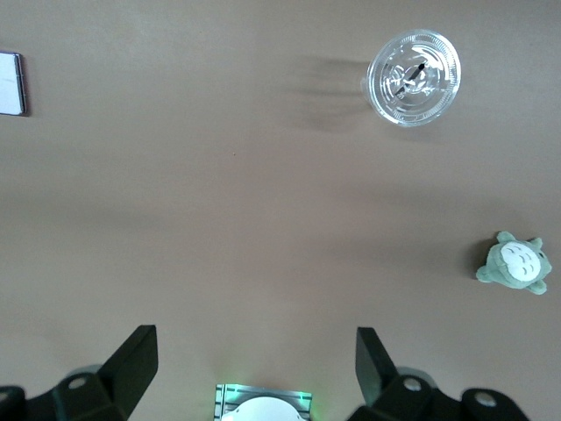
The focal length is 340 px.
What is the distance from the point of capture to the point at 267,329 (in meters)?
0.638

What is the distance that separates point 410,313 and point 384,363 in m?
0.561

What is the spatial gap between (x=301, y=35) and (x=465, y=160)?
12.45 inches

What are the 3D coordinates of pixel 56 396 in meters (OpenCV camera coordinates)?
(-0.067, 0.055, 0.100)

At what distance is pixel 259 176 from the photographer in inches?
21.48

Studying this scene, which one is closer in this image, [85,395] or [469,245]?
[85,395]

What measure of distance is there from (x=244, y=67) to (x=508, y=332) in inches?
26.30

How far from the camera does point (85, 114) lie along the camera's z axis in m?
0.519

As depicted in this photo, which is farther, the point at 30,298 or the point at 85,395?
the point at 30,298

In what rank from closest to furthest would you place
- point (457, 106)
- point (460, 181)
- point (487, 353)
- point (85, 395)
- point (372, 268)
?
point (85, 395) → point (457, 106) → point (460, 181) → point (372, 268) → point (487, 353)

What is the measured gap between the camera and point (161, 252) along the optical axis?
59.1cm

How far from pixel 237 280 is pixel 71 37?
45.2 centimetres

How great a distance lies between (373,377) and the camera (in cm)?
11.8

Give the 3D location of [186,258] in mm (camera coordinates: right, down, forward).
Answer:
(-169, 81, 594)

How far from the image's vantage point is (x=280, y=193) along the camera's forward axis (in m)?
0.554

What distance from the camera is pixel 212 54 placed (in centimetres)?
48.9

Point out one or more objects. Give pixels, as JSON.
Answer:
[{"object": "phone", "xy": [10, 82]}]

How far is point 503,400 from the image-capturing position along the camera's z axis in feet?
0.310
